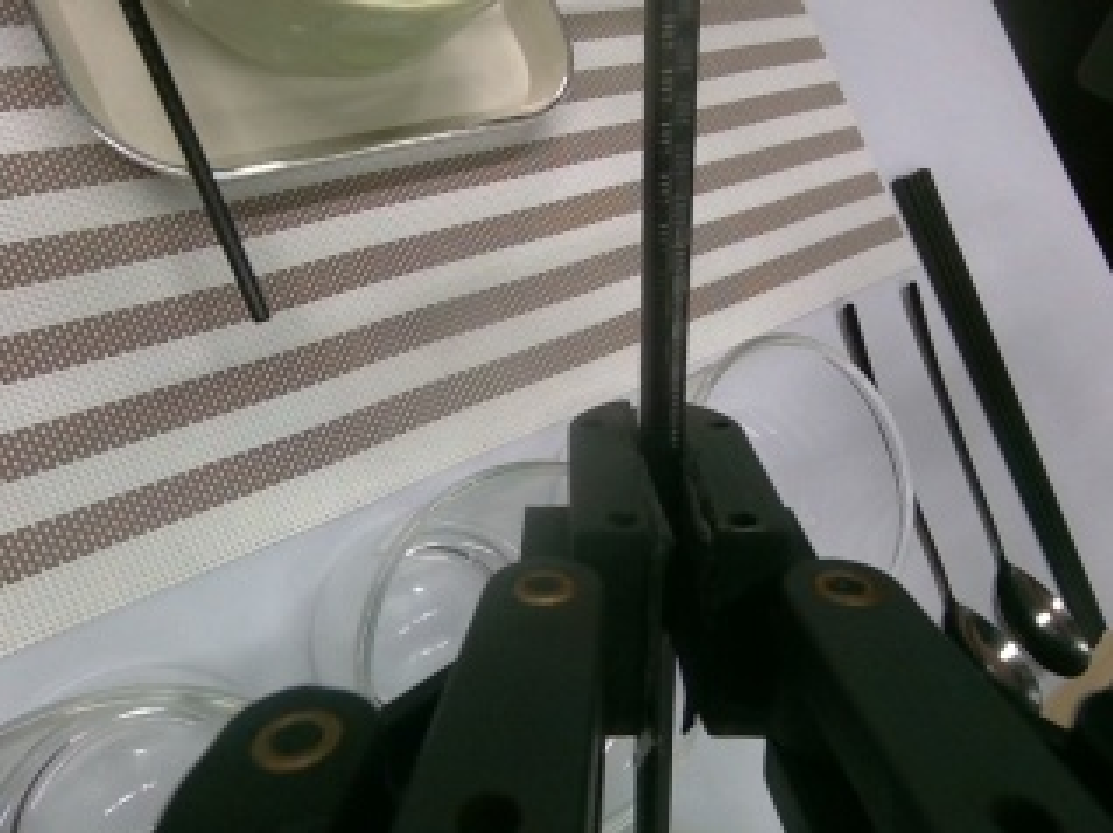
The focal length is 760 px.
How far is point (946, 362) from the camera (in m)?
0.352
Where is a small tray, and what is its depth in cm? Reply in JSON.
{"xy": [278, 120], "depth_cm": 21.9}
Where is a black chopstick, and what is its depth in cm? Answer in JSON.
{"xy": [915, 190], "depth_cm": 35.8}
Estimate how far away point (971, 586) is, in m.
0.330
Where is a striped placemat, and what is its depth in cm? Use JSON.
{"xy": [96, 435], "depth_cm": 18.7}
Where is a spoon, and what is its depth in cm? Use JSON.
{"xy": [1041, 621], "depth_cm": 32.6}
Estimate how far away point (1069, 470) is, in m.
0.381
